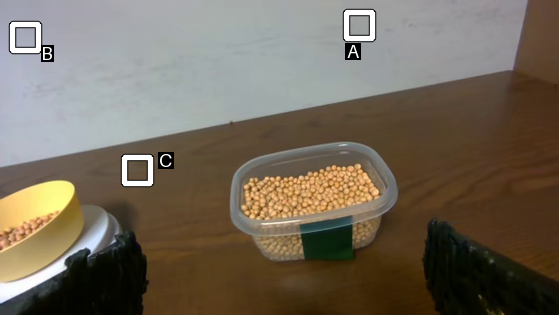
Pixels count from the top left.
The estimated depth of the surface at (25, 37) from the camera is 50.1 cm.
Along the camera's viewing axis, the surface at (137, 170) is 51.0 cm out.
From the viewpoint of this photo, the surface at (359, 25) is 54.0 cm away.
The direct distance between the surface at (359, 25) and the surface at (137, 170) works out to 49.5 cm.
